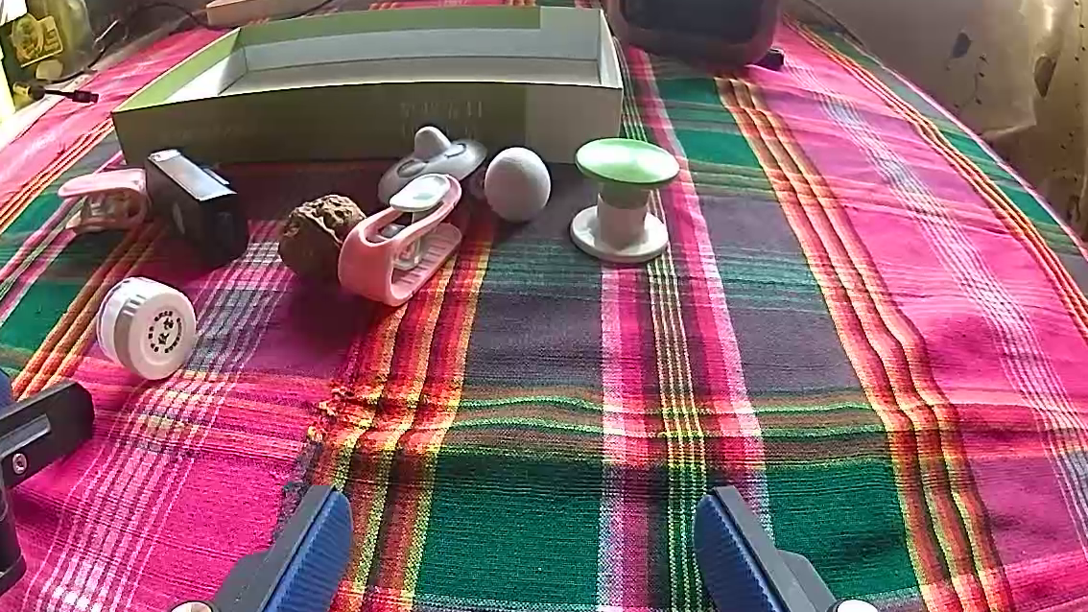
The width of the pink tape dispenser at (402, 246) is 2.6 cm.
The distance from the camera to the pink tape dispenser at (402, 246) is 16.4 cm.
